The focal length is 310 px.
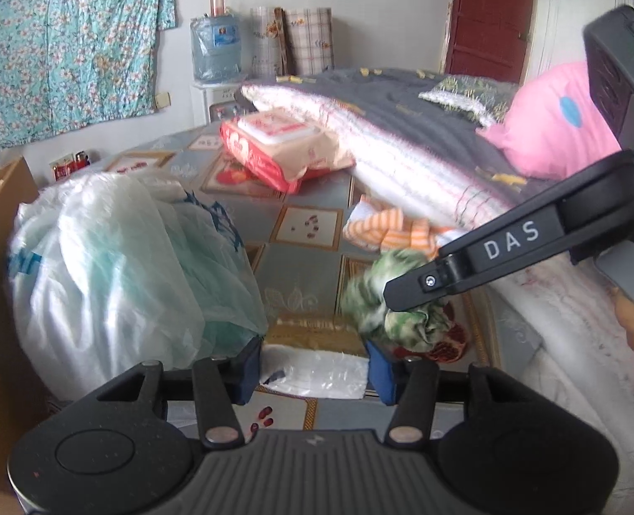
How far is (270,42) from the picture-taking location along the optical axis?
143.5 cm

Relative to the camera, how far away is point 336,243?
0.31 metres

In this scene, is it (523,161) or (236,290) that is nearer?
(236,290)

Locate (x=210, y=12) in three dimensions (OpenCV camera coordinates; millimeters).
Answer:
(-567, -1327, 1231)

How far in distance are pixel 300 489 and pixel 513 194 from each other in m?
0.39

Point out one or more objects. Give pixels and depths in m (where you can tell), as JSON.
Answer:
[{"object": "gold tissue pack", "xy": [312, 335]}, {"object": "pink pillow", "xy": [562, 124], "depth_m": 0.334}, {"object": "scrunchie", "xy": [410, 326], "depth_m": 0.161}, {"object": "patterned mat", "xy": [308, 275], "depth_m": 0.275}]

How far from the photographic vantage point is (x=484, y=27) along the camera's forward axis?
1760mm

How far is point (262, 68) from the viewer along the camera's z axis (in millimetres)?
1528

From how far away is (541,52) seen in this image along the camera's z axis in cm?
154.3

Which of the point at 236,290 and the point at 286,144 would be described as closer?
the point at 236,290

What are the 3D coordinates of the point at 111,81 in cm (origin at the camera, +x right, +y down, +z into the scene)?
(-108.3, -95.2, 120.2)

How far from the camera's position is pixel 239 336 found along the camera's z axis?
0.19 metres

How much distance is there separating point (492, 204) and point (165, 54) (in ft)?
5.81

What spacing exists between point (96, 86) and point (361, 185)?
167.0 cm

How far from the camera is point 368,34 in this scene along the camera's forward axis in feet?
5.84

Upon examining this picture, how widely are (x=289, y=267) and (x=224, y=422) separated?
220 millimetres

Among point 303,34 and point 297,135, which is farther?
point 303,34

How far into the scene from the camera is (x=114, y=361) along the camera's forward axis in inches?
4.88
